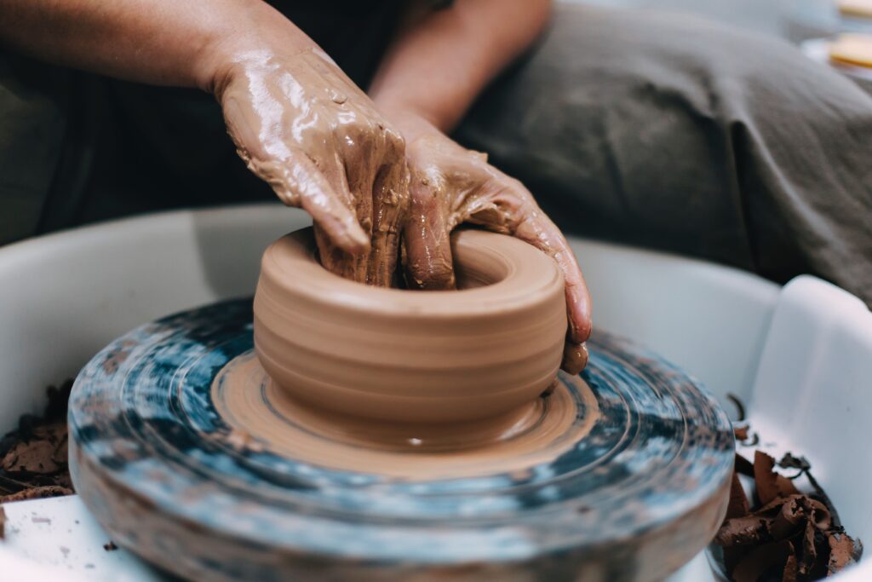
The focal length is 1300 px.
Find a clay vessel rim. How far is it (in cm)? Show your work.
Location: (421, 299)
Endpoints: (261, 270), (561, 281)
Size in pixels = √((561 - 261)² + (281 - 270)²) = 300 px
True size ≈ 15.0 cm
Distance = focal length × true size / size in pixels = 1300 × 15.0 / 300 = 65.0 cm
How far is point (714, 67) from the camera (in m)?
0.944
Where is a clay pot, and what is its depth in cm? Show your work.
Location: (413, 333)
Endpoints: (254, 333), (565, 331)
Size in pixels = √((565 - 254)² + (333 - 331)²) = 311 px
True size ≈ 15.5 cm
Distance = focal length × true size / size in pixels = 1300 × 15.5 / 311 = 64.8 cm
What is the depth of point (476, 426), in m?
0.668
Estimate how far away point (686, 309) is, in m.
0.947
